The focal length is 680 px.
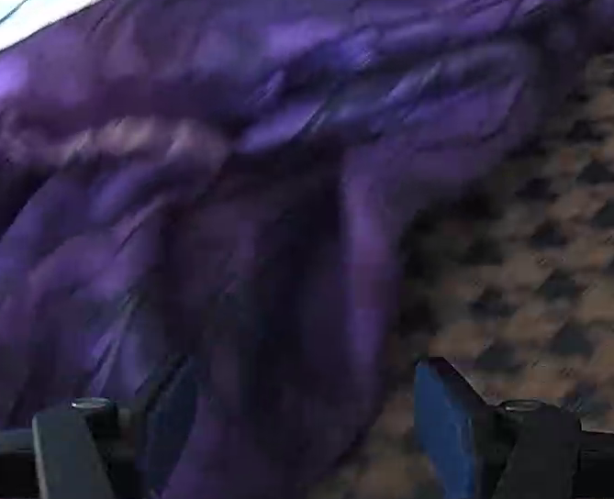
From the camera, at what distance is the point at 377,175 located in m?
0.21

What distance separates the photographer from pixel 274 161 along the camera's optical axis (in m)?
0.26

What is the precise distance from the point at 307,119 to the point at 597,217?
0.11 m

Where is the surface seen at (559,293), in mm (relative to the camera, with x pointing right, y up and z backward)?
(78, -14, -201)

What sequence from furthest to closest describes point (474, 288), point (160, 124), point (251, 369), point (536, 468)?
point (160, 124) → point (474, 288) → point (251, 369) → point (536, 468)

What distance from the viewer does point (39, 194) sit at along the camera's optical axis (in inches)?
11.91

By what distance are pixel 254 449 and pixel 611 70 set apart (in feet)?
0.65

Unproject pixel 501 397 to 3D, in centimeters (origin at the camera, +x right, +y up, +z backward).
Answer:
(5.5, -4.3, -18.7)

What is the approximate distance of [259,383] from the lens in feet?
0.62

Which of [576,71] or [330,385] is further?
[576,71]

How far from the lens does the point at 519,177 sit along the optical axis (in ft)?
0.77

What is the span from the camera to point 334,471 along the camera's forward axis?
19.1 cm

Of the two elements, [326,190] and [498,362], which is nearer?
[498,362]

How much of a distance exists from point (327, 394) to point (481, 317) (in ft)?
0.17

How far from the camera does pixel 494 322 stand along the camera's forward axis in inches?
8.03

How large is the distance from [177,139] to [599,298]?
7.03 inches

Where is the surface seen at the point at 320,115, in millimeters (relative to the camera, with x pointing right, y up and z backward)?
(5, 49, -247)

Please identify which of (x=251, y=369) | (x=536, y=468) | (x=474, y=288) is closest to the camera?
(x=536, y=468)

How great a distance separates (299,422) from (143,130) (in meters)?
0.16

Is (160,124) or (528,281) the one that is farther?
(160,124)

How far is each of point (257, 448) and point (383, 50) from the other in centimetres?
14.1

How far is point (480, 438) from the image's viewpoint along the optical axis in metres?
0.09

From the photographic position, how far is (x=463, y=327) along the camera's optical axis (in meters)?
0.21
